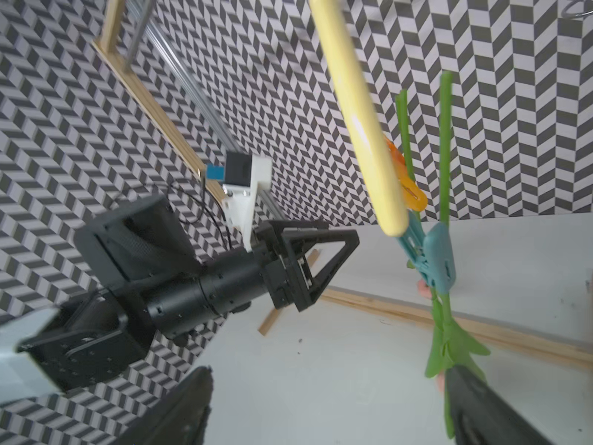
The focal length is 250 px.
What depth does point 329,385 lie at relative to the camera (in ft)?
1.413

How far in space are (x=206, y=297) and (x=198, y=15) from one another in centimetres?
65.7

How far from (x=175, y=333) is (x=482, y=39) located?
55.0 centimetres

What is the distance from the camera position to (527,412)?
0.272 meters

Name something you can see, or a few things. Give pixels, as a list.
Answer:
- teal pin (438,257)

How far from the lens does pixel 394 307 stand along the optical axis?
0.435 meters

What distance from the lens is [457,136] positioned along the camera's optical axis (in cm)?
46.9

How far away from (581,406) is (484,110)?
41.5 cm

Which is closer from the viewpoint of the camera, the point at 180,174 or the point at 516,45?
the point at 516,45

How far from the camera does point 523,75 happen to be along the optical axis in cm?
36.5

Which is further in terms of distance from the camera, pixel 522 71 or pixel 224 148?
pixel 224 148

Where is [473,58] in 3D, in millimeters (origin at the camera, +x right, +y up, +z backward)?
(283, 245, -388)

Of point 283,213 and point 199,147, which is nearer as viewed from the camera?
point 199,147

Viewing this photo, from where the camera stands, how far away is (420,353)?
38.6 centimetres

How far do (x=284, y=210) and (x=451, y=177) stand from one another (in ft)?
1.810

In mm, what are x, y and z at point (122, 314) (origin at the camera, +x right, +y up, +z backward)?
(-146, -73, -218)

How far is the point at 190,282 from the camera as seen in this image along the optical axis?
0.234m

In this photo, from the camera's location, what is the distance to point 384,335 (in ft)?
1.445
